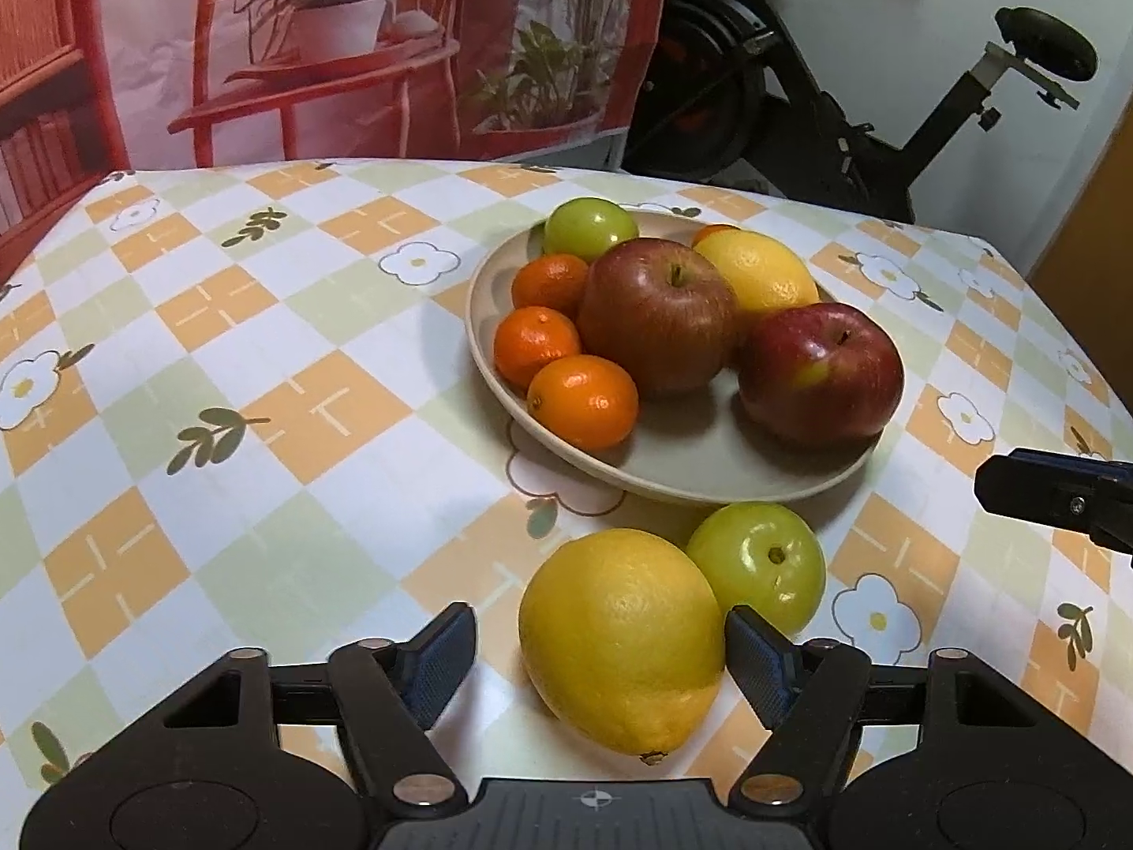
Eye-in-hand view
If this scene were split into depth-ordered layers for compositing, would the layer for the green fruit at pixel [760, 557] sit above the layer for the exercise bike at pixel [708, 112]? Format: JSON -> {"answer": "yes"}
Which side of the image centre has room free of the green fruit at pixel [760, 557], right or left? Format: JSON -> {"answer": "left"}
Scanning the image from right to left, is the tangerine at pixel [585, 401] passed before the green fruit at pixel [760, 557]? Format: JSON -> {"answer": "no"}
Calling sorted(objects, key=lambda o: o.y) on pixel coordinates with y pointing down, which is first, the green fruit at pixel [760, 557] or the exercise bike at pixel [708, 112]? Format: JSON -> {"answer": "the exercise bike"}
